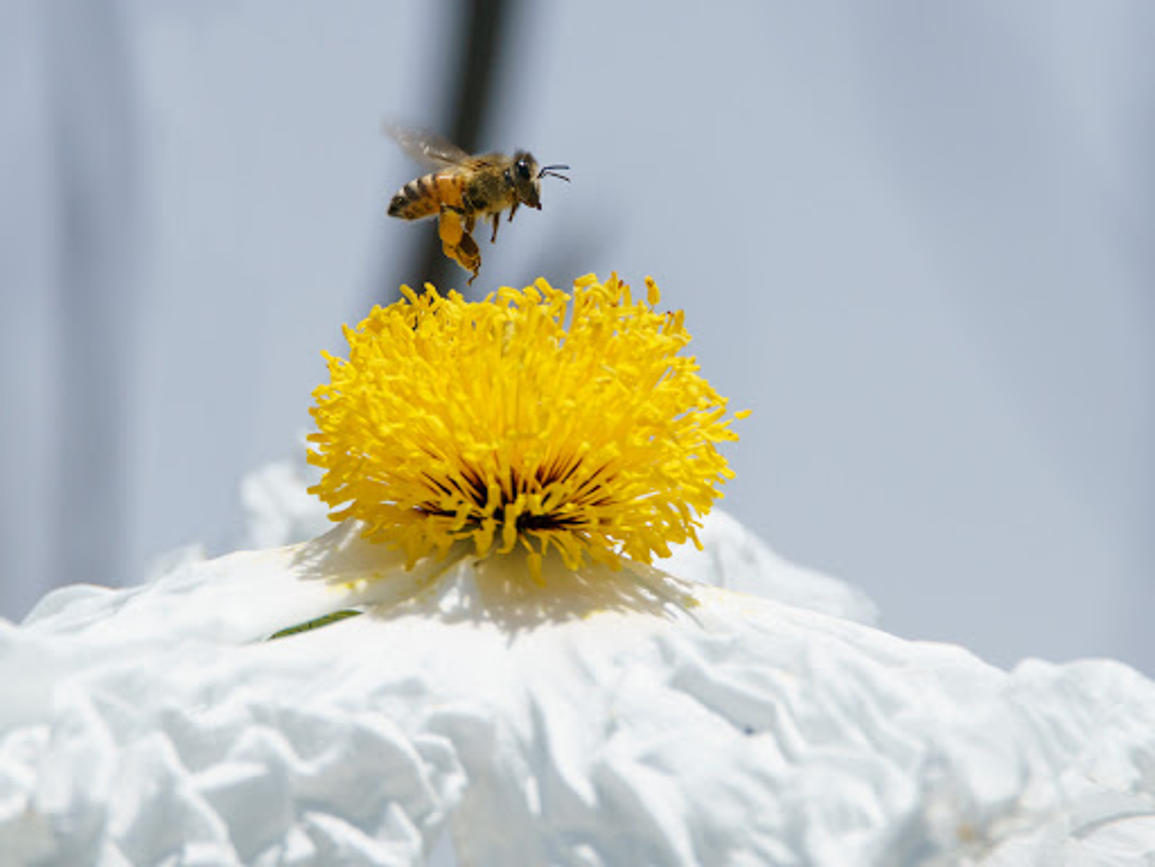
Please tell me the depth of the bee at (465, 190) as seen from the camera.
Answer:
16.3 centimetres
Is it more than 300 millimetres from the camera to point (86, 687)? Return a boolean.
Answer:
False
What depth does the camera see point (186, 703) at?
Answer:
12.1 centimetres
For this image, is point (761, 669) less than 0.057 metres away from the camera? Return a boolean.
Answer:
False
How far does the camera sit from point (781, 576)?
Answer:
17.9 centimetres
